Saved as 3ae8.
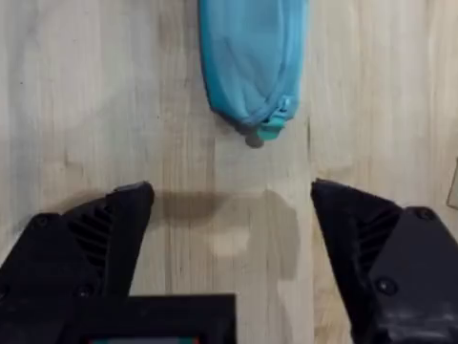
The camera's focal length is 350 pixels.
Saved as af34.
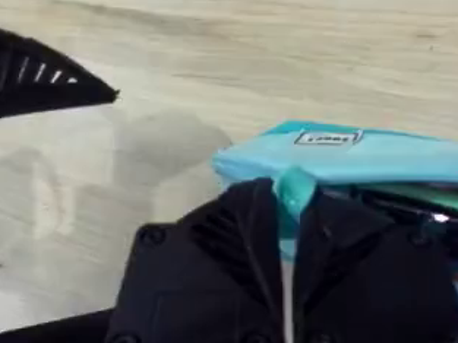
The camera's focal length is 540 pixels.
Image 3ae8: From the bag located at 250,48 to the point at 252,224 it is 15.5 cm.
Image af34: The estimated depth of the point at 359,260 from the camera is 11.1 cm.
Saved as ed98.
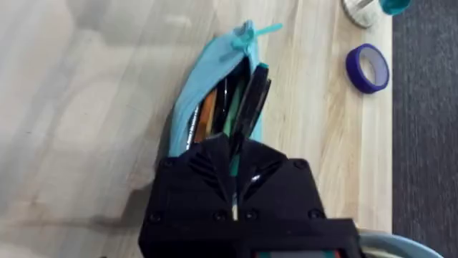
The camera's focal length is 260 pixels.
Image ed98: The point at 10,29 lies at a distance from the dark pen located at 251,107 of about 27.7 cm.
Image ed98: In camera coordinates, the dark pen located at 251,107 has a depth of 17.8 cm.
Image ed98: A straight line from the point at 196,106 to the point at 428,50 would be 298.2 cm long.
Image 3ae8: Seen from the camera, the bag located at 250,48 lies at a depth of 22.9 cm.
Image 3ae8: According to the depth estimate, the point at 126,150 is 28.7 cm from the camera.
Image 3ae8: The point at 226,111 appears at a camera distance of 28.5 cm.
